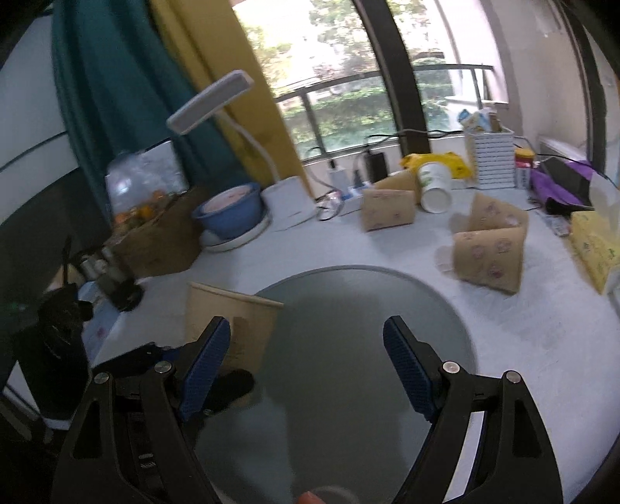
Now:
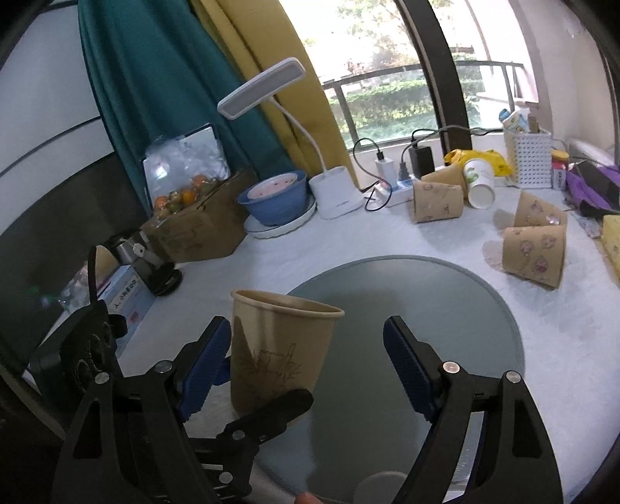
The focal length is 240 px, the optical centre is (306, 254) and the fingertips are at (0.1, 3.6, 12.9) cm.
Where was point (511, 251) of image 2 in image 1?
[462, 257]
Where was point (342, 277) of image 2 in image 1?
[289, 289]
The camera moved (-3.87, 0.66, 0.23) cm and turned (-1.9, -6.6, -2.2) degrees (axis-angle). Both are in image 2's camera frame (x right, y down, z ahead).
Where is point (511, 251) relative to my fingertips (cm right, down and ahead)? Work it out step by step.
In image 1: (462, 257)
Lens distortion: too large to triangulate
Depth ≈ 19.5 cm
Right of the camera ≈ 22.9 cm
Down from the camera ≈ -0.3 cm
Offset = (right, down, depth) − fingertips = (22.9, -0.3, 19.5) − (0.1, 3.6, 12.9) = (22.8, -3.9, 6.6) cm
Would the fingertips close on that exact spot? no
